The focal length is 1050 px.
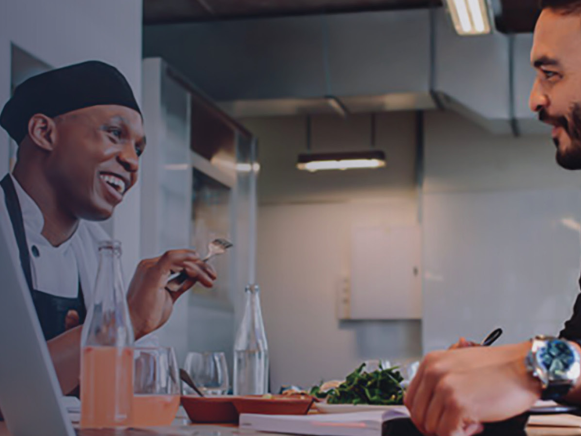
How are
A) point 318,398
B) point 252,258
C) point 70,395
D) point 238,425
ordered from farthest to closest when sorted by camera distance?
point 252,258 → point 318,398 → point 70,395 → point 238,425

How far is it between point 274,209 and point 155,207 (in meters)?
4.14

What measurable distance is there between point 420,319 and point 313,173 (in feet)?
4.73

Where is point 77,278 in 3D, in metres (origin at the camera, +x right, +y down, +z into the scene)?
(-0.42, 0.12, 2.07)

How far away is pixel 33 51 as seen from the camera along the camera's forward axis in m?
2.09

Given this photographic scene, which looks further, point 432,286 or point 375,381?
point 432,286

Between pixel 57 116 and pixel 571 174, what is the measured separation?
5770mm

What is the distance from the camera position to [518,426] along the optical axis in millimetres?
1092

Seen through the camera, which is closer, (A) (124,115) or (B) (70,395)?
(B) (70,395)

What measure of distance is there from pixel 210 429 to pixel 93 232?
945 mm

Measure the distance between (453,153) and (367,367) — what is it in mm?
4770

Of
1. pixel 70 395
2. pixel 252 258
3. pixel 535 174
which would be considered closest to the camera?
pixel 70 395

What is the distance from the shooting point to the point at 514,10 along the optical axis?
6.53 metres

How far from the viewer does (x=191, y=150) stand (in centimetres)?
529

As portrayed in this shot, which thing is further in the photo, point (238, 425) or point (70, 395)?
point (70, 395)

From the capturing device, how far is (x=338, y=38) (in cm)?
636

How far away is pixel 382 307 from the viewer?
26.1ft

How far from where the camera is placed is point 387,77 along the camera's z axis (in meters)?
6.27

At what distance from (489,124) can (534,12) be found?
0.74 metres

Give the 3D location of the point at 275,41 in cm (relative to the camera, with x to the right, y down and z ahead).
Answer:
(-9, -107, 642)

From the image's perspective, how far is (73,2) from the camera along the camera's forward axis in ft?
7.64

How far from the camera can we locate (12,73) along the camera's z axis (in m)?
1.99

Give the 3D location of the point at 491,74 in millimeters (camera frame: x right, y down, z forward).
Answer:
(1196, -851, 6232)
